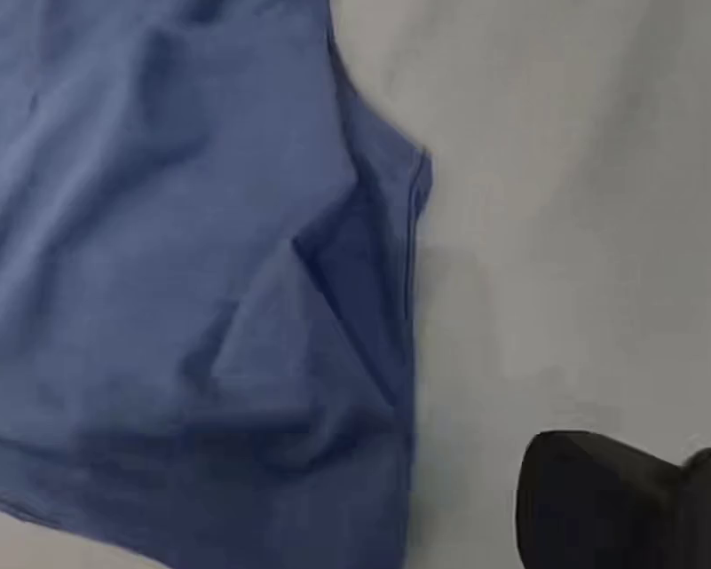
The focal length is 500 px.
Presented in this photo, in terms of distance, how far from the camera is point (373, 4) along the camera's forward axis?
0.661ft

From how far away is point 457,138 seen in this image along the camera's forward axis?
0.183m

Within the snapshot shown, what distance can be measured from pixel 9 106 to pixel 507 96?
230 mm

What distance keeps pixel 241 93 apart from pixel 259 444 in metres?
0.134

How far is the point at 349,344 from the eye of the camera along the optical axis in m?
0.159

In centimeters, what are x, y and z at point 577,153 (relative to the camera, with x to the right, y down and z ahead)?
(8.7, -4.7, 18.0)

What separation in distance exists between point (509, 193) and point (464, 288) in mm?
39

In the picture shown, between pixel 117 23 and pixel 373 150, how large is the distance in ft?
0.480

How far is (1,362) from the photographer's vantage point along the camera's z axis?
0.522ft

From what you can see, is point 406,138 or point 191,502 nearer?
point 191,502

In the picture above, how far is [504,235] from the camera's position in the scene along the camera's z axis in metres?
0.173

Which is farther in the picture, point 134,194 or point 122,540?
point 134,194

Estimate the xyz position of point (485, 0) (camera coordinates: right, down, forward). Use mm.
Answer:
(64, -124, 200)

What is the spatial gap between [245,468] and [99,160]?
0.425 ft

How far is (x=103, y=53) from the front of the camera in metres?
0.199

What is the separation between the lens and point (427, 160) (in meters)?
0.180

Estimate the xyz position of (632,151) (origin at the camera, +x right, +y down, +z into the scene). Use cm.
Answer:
(11.2, -4.7, 17.9)

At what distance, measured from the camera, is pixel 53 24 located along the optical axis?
207mm

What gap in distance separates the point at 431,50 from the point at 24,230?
0.187m

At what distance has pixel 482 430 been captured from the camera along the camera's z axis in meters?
0.157

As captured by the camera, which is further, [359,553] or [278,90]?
[278,90]
